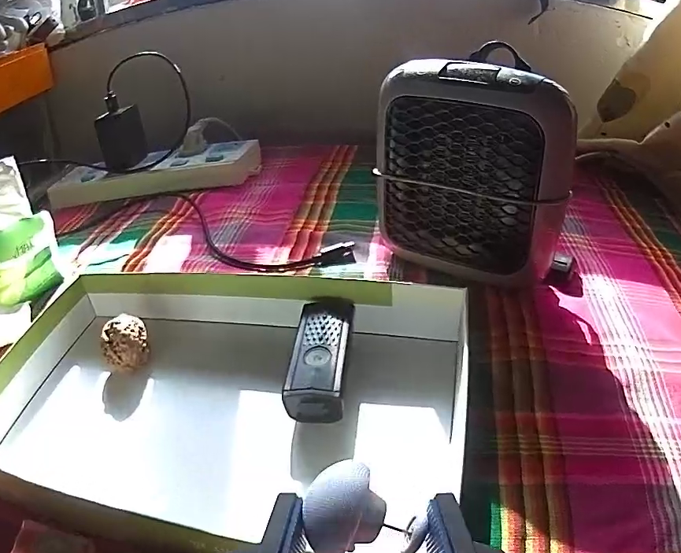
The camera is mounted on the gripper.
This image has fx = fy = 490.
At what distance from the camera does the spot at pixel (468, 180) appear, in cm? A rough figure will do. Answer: Around 26cm.
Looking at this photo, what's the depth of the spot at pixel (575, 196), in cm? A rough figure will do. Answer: Around 43cm.
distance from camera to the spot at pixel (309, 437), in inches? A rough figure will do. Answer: 8in.
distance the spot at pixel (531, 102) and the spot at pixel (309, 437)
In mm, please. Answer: About 198mm apart.
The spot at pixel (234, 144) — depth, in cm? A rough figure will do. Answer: I'd estimate 51cm.
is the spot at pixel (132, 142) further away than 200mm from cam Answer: yes
